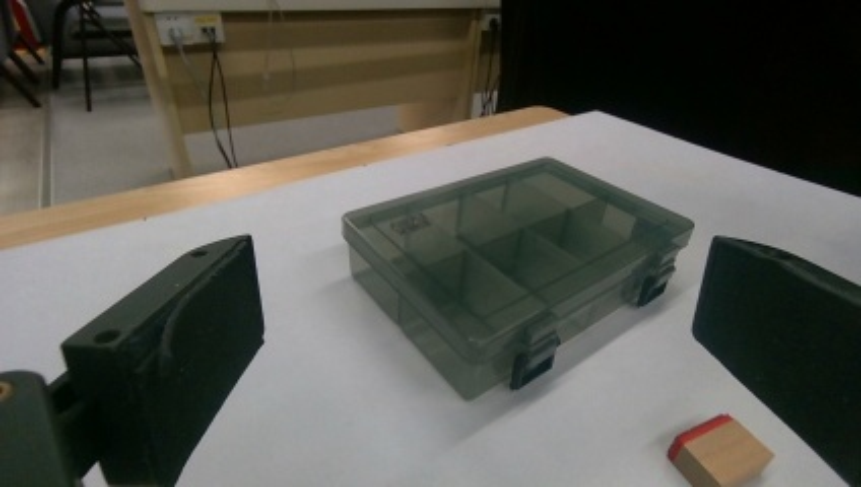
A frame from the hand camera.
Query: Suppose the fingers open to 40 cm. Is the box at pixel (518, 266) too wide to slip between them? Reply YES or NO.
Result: NO
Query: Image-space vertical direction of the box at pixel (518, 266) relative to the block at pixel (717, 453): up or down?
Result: up
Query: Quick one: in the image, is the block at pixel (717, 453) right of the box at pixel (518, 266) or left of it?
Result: right
